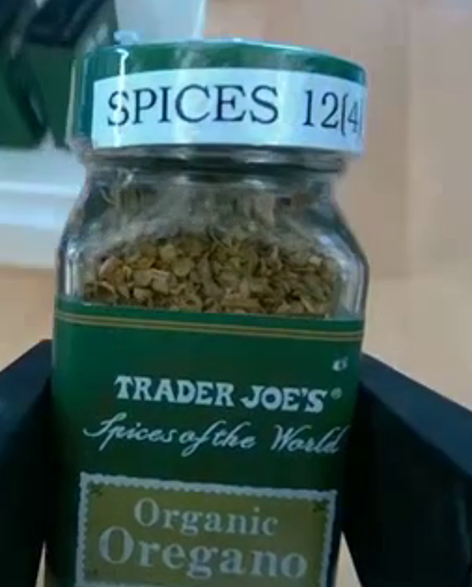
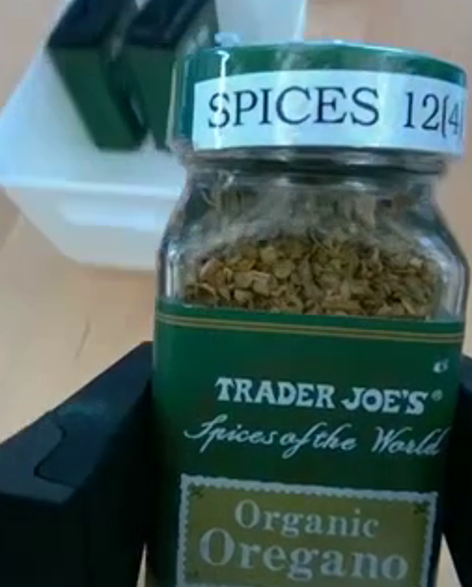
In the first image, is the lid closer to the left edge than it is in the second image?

yes

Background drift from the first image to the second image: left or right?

right

